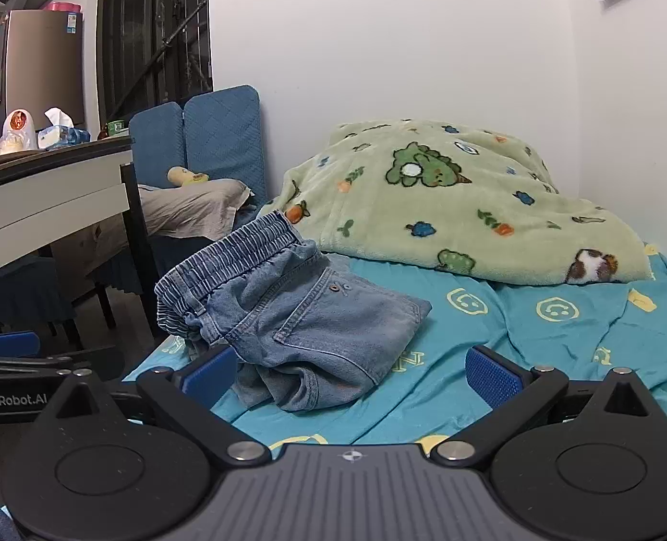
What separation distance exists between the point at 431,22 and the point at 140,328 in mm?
1619

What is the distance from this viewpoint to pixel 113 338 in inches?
49.08

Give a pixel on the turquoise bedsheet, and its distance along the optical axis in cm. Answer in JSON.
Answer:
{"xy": [569, 351], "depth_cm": 38.4}

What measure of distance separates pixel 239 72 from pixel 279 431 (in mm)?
1366

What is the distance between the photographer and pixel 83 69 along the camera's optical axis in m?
1.402

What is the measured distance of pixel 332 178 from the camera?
0.824 metres

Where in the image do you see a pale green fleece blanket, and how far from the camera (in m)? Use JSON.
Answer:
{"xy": [449, 207], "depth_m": 0.690}

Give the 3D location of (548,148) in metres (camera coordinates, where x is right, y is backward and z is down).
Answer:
(0.779, -1.084, -0.443)

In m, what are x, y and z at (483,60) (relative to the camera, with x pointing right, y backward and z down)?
(0.520, -1.025, -0.743)

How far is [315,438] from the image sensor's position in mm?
307

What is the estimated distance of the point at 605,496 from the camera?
0.035 meters

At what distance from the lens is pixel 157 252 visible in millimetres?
1070

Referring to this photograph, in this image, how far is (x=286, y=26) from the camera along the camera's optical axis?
1138 mm

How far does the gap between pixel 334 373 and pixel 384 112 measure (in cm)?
108.9

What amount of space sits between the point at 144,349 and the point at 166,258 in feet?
1.229

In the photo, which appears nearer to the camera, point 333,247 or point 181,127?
point 333,247

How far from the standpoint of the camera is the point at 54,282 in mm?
1000

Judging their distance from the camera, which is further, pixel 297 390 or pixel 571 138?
pixel 571 138

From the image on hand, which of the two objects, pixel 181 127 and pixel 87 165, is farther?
pixel 181 127
